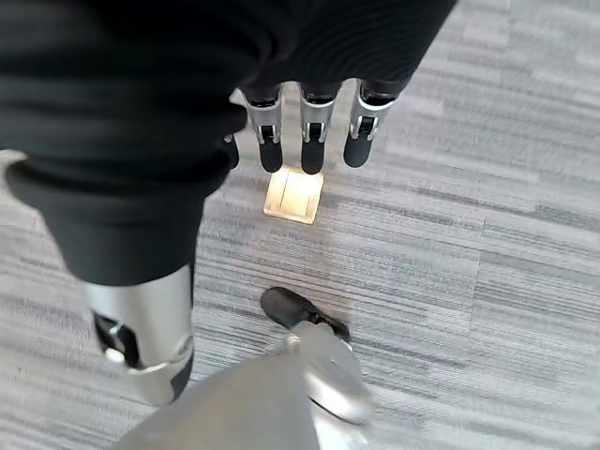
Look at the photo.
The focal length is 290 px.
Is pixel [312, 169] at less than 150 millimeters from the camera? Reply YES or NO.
NO
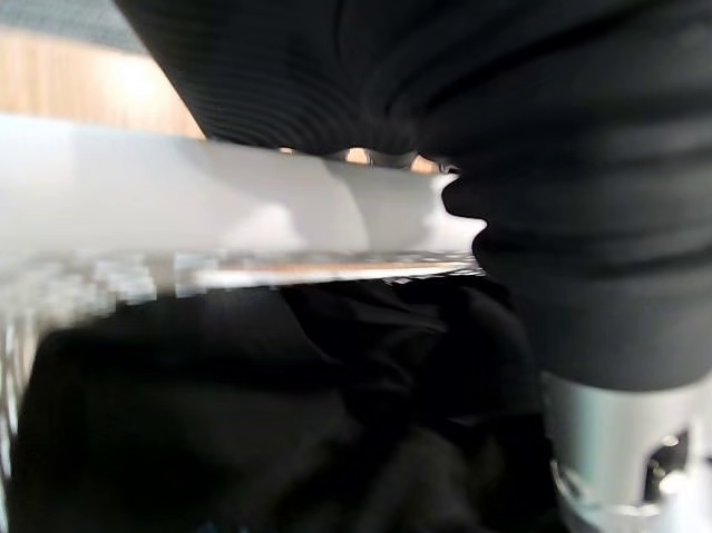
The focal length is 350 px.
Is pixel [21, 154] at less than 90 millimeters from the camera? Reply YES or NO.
YES
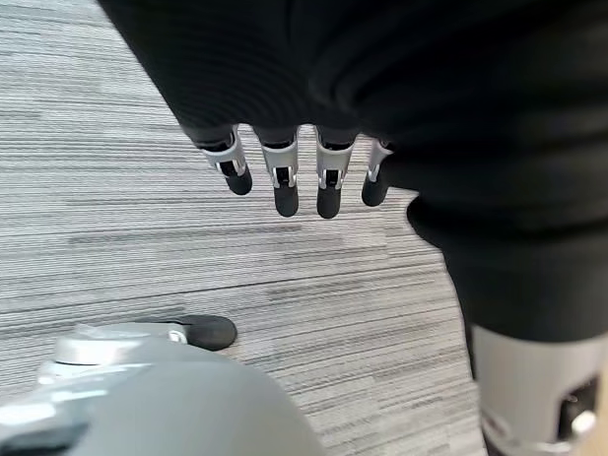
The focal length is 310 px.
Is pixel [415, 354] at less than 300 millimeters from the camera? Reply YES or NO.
NO
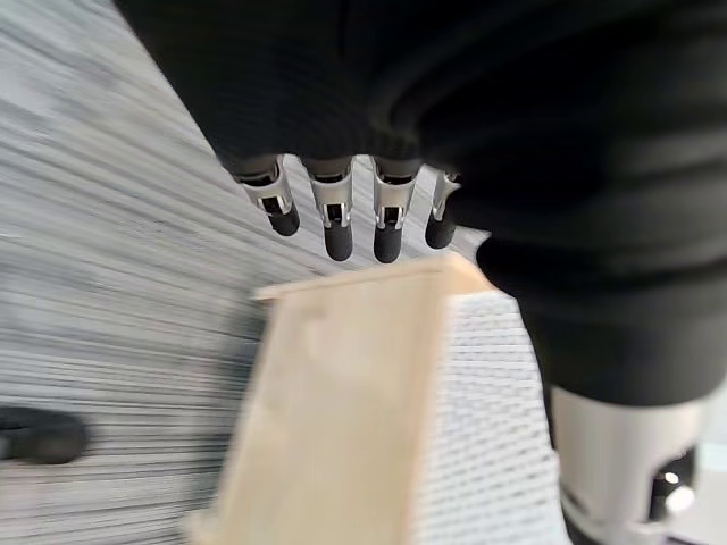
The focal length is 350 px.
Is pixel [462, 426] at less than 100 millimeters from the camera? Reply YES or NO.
NO
